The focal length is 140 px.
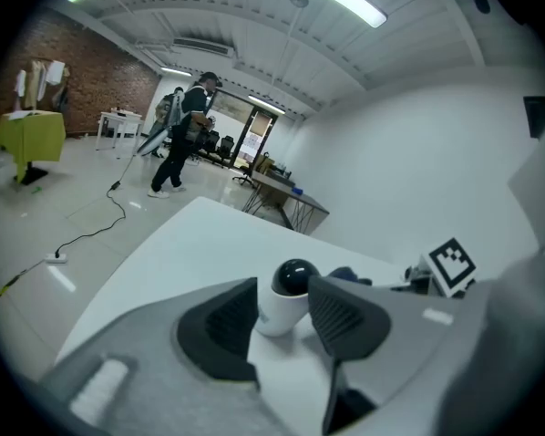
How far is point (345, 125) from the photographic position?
1778 millimetres

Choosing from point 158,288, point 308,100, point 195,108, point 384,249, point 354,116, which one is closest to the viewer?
point 158,288

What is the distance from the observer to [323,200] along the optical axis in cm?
179.8

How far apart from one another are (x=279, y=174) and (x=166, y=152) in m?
3.294

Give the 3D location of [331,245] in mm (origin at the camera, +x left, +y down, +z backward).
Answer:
(-258, 124, -571)

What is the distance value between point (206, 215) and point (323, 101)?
3908 millimetres

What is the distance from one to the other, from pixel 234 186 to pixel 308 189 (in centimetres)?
188.0

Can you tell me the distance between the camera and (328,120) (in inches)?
93.00

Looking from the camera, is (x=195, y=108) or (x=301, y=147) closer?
(x=195, y=108)

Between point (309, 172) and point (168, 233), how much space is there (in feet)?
8.223

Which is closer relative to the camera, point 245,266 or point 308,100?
point 245,266

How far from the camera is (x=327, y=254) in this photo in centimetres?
47.5

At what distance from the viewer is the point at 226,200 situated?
241.6 cm

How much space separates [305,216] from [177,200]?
186.3 centimetres

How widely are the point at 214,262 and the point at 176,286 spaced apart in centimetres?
8.4

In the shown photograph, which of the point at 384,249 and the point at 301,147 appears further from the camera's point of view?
the point at 301,147

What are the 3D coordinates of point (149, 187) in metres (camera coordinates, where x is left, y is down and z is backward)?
(1.685, -0.397, -1.510)

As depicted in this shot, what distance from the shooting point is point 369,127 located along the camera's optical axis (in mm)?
1301

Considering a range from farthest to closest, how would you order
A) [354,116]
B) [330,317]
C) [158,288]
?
1. [354,116]
2. [158,288]
3. [330,317]

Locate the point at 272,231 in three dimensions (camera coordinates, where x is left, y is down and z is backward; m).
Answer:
(0.001, 0.044, -0.456)

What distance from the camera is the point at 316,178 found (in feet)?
6.977

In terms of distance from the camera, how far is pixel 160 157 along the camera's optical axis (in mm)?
2660

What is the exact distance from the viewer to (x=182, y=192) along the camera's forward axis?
6.226 ft
